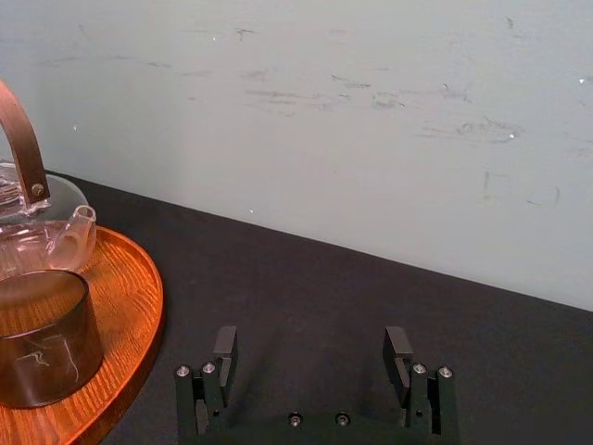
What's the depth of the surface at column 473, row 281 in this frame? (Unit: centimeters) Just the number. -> 39
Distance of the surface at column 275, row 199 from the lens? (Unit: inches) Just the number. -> 17
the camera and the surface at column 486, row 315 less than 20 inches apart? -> Yep
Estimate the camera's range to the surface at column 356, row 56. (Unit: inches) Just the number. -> 14
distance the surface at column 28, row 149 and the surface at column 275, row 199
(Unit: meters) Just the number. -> 0.25
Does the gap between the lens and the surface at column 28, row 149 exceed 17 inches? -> Nope
